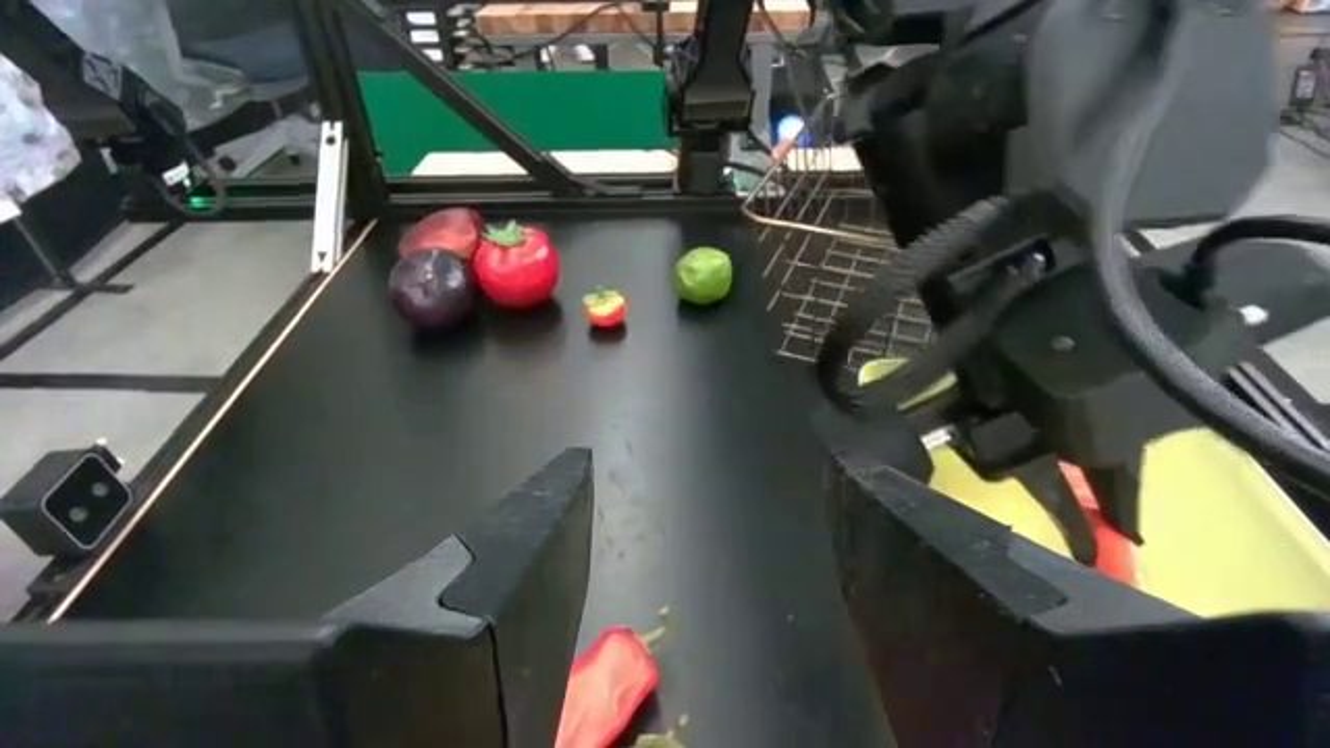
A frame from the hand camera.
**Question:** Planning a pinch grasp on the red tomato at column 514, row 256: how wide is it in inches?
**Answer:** 2.6

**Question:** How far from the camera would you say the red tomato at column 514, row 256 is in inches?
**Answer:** 21.4

